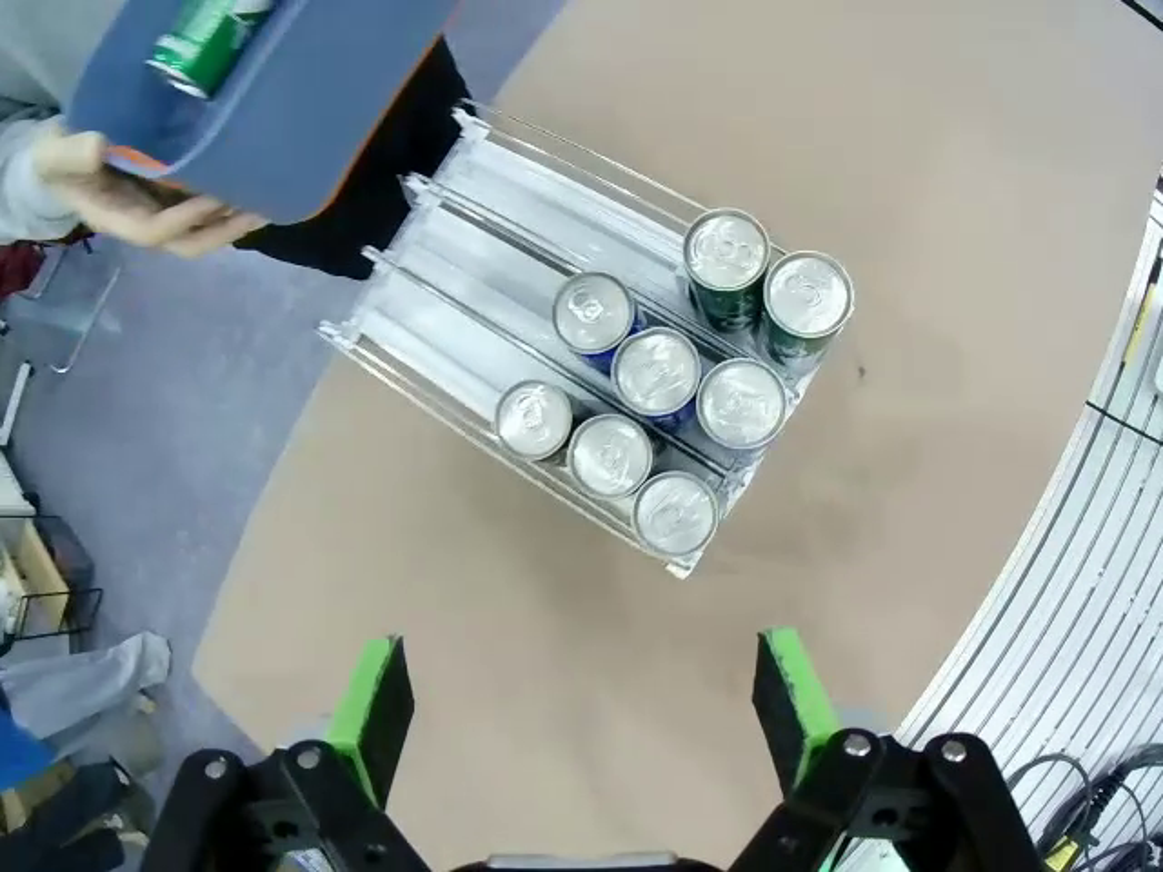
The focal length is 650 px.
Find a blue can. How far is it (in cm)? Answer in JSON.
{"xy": [595, 309], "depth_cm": 38.4}
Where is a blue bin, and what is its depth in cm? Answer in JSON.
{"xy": [273, 146], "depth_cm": 25.1}
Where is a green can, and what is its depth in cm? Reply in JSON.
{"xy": [200, 53], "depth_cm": 30.1}
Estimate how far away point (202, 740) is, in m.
1.63
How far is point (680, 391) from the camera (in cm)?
36.7
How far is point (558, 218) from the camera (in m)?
0.53
